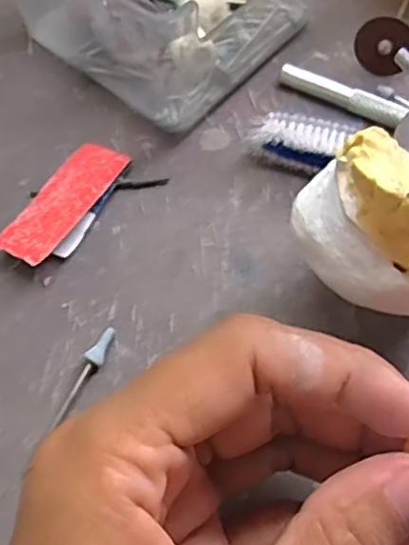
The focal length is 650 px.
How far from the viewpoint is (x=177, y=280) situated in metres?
0.22

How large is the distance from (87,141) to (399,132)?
113 mm

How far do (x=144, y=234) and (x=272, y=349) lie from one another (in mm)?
106

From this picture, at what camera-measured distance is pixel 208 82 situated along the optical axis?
24.2 cm

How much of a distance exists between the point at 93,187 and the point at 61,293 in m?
0.04

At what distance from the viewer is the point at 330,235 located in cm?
16.6

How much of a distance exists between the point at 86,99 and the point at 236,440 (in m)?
0.16

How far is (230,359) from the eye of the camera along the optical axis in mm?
128

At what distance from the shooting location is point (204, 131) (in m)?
0.24

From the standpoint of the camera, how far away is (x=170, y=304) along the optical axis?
21.3 centimetres

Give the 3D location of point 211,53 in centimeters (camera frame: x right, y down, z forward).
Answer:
(0.3, -8.1, 24.3)

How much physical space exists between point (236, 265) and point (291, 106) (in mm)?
71

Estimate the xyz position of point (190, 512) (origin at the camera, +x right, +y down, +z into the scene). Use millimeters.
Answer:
(-3, 56, 150)

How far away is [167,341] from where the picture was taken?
0.680 feet

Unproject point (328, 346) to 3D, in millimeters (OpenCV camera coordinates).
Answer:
(25, 15, 130)

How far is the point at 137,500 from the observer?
12.2cm

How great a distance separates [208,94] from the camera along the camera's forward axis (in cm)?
24.3

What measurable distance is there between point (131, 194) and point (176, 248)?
0.03m
